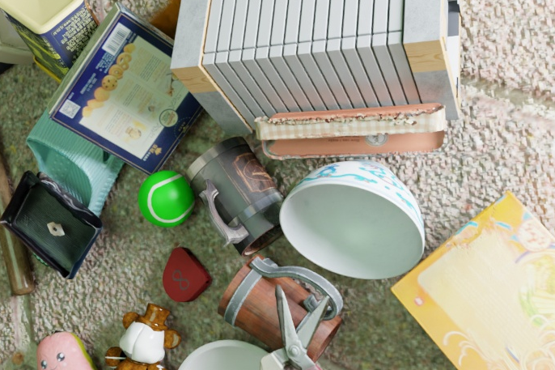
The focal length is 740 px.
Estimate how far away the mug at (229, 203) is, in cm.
79.5
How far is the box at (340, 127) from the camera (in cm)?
71.8
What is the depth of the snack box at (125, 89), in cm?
83.7
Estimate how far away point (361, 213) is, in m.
0.712
